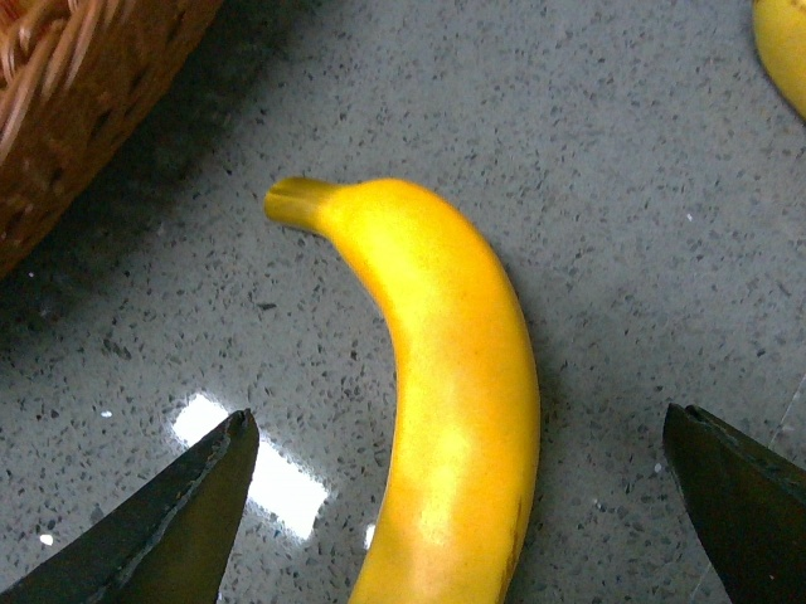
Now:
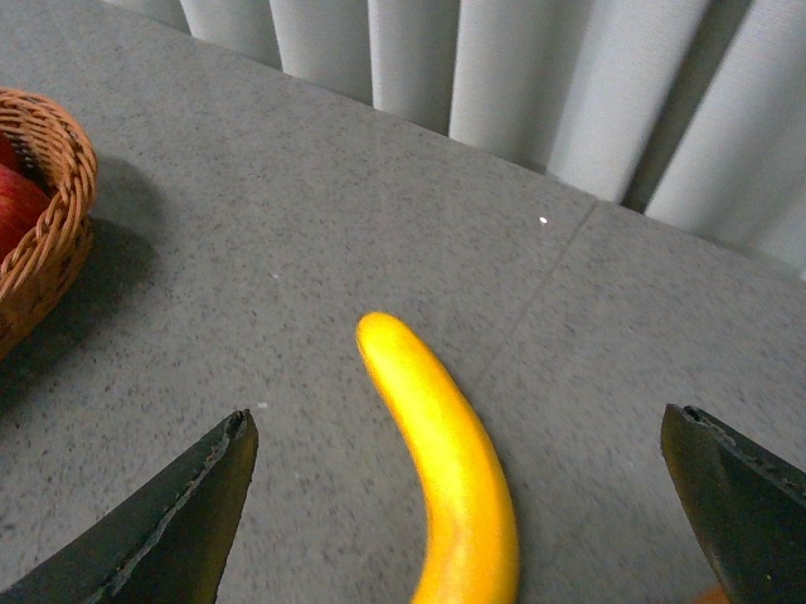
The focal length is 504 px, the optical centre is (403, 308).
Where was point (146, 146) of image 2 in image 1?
out of view
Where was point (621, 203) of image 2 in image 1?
out of view
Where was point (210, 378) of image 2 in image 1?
[506, 92]
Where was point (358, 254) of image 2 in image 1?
out of view
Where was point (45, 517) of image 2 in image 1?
[320, 297]
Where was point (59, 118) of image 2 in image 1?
out of view
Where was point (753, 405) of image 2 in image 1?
out of view
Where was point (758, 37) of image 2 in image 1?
out of view
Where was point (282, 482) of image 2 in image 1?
[674, 242]
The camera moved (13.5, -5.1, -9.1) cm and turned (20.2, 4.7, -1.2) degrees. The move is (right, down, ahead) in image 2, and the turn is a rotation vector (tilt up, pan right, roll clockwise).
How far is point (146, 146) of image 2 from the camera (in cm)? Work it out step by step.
Match in image 1: out of view, so can't triangulate
Depth ≈ 42.9 cm
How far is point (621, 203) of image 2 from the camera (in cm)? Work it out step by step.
Match in image 1: out of view, so can't triangulate
Depth ≈ 39.0 cm
